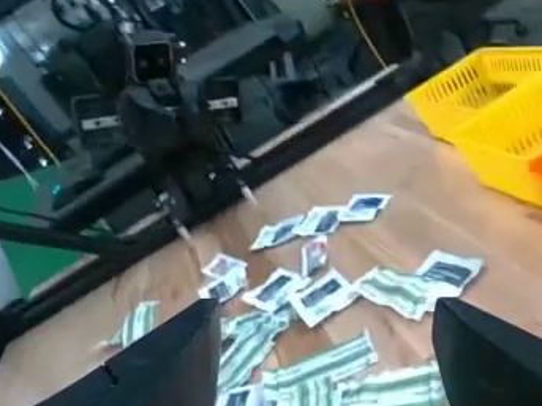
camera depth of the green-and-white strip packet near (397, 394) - 31.8 cm
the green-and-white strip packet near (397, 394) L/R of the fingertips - right
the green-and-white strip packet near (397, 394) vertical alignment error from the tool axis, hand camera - down by 15.2 cm
